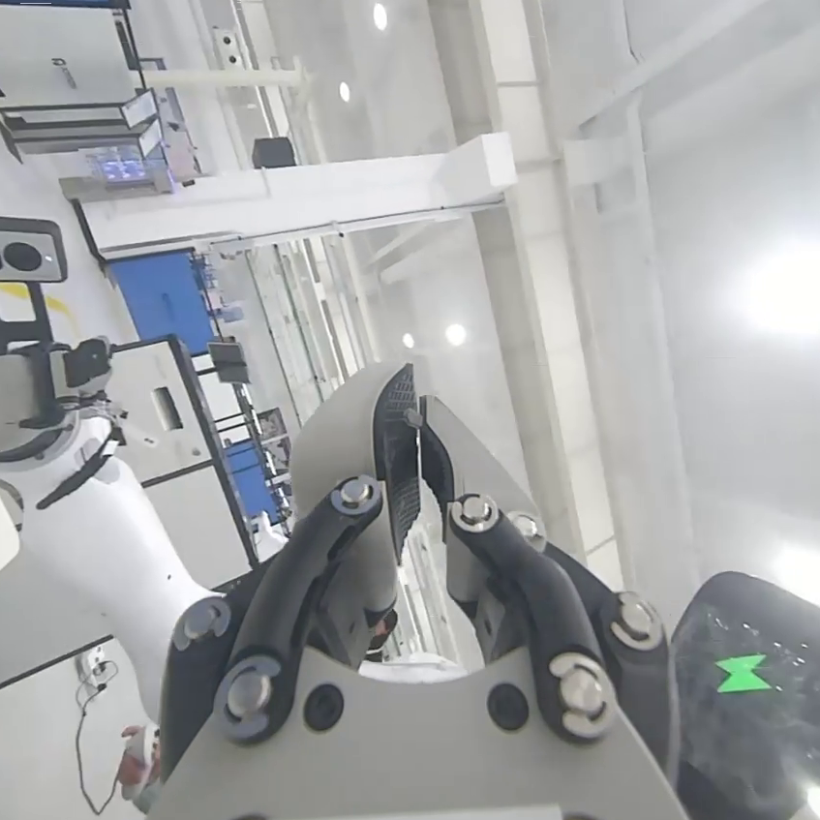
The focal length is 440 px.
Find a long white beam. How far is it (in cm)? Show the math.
Position in the image: (257, 206)
Opposite edges: (91, 232), (515, 168)
Size in pixels = sqrt((515 - 91)^2 + (232 - 168)^2) = 429 px
True size ≈ 305.8 cm
Distance from the camera = focal length * true size / size in pixels = 440 * 305.8 / 429 = 313.6 cm
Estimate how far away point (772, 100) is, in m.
1.98
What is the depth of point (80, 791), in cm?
152.1
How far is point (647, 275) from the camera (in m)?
2.72
